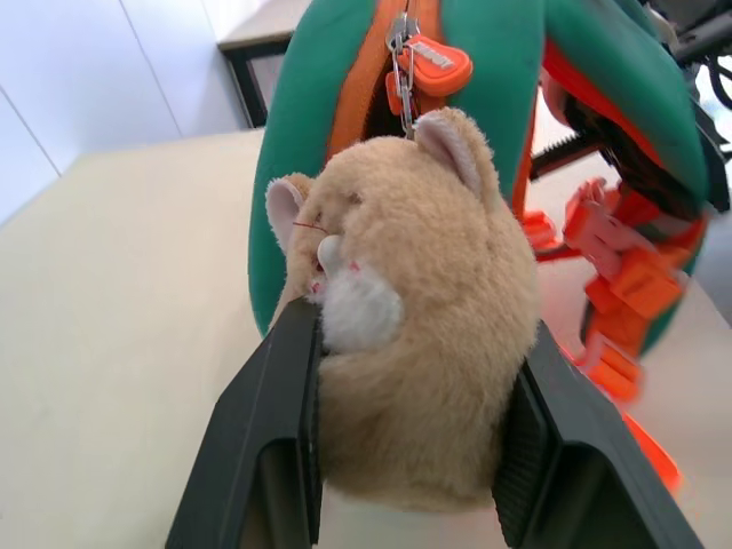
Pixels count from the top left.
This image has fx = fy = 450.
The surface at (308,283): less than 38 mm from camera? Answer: No
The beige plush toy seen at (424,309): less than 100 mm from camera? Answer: Yes
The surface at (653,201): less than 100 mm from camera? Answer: No
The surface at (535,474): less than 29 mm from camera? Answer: No
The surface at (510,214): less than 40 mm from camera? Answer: No
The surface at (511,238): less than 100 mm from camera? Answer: Yes
